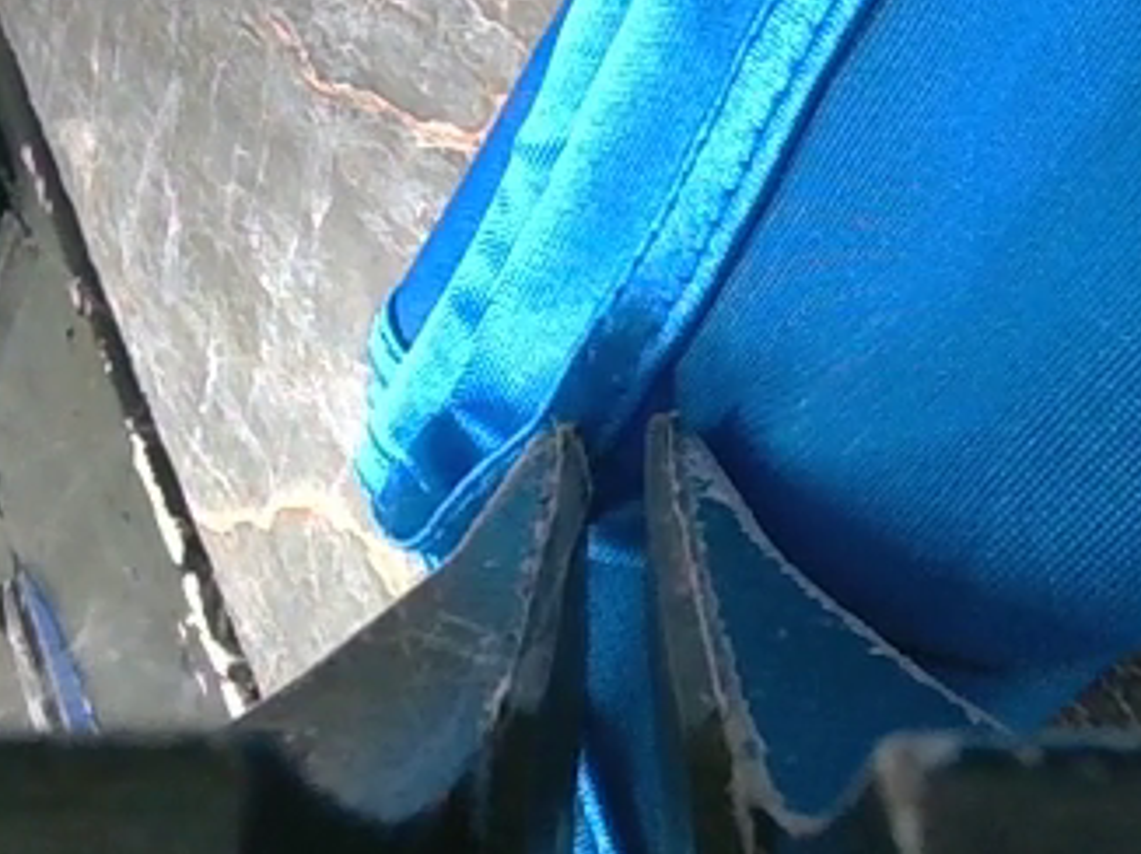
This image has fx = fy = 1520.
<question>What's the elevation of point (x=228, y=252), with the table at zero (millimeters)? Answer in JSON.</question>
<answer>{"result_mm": 0}</answer>
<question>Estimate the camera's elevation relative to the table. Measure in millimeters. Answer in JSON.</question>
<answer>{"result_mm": 108}</answer>
